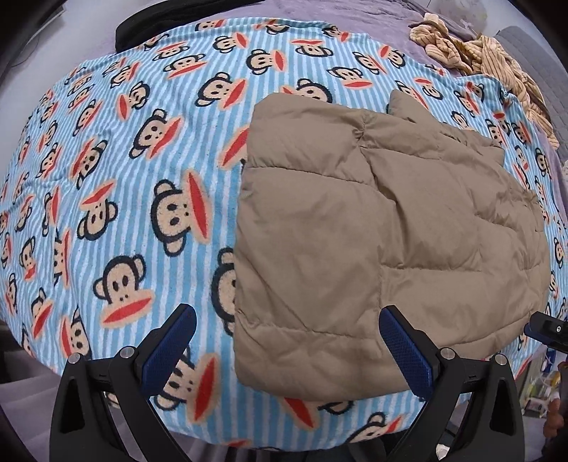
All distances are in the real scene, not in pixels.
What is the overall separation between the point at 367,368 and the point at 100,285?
0.927 ft

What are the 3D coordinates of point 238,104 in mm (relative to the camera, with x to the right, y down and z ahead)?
(-63, -184, 245)

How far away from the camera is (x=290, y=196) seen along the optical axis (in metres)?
0.157

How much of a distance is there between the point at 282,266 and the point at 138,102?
333 millimetres

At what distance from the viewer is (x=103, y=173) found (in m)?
0.208

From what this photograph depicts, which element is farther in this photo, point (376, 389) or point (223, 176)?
point (223, 176)

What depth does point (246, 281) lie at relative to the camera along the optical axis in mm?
155

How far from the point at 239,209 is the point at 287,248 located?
0.046m

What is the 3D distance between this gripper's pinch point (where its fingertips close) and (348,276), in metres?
0.050

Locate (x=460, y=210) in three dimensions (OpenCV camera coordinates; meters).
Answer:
(0.163, -0.031, 0.157)

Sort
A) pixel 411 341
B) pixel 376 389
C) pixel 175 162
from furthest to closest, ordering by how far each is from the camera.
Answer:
pixel 175 162 → pixel 376 389 → pixel 411 341

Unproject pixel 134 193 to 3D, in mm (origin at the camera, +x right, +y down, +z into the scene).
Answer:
(-175, -58, 204)

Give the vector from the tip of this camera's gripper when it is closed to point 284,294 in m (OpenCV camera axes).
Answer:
(-0.001, 0.002, 0.022)

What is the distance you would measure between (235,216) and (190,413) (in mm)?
204

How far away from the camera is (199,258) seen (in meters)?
0.205

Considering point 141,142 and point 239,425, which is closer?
point 239,425

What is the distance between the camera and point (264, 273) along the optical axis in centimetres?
15.3

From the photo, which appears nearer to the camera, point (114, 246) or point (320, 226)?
point (320, 226)

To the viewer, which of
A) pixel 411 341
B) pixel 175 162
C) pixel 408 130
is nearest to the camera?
pixel 411 341

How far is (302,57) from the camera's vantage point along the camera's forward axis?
0.933 feet

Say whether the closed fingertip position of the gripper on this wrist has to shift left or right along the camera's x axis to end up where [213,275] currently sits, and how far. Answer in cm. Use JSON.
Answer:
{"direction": "left", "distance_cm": 7.0}

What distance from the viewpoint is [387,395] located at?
17.0 centimetres

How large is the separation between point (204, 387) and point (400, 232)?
8.55 inches

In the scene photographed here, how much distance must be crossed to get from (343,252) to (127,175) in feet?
0.839

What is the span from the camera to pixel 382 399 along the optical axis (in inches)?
6.64

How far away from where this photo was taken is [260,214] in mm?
156

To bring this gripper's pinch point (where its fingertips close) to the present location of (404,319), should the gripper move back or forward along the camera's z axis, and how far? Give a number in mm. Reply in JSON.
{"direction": "back", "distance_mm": 42}
